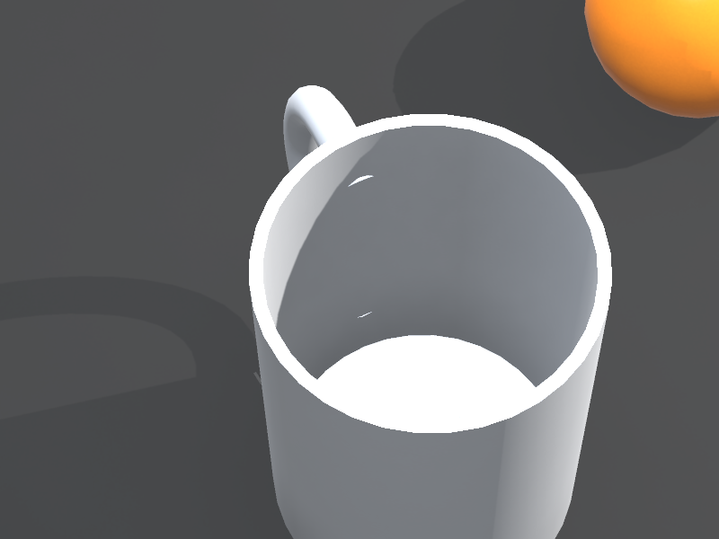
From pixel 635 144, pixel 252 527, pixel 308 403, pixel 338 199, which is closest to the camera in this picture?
pixel 308 403

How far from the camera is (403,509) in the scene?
480mm

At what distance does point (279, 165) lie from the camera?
599mm

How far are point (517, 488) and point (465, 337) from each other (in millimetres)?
90

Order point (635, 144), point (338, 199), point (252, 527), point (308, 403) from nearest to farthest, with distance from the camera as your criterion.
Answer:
point (308, 403) → point (338, 199) → point (252, 527) → point (635, 144)

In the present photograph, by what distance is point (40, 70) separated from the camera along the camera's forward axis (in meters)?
0.615

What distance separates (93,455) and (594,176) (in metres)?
0.158

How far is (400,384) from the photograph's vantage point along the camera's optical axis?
56.2 centimetres

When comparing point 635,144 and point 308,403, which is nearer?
point 308,403

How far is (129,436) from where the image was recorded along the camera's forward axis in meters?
0.560

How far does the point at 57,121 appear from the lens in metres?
0.607

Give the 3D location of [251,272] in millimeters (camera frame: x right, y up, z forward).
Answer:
(-23, -1, 460)

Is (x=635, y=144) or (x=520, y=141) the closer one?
(x=520, y=141)

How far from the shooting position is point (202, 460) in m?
0.557

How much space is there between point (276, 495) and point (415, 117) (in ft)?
0.391

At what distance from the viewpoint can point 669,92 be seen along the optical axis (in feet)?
1.883

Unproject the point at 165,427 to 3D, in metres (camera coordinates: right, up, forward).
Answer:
(-0.051, -0.041, 0.562)

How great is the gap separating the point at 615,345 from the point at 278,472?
0.346 feet

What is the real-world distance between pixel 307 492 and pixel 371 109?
0.477ft

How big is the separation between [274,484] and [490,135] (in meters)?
0.123

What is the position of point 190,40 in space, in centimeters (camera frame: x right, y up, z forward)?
(-4.9, 6.6, 61.9)

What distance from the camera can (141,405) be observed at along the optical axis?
0.565 metres

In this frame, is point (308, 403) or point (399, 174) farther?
point (399, 174)
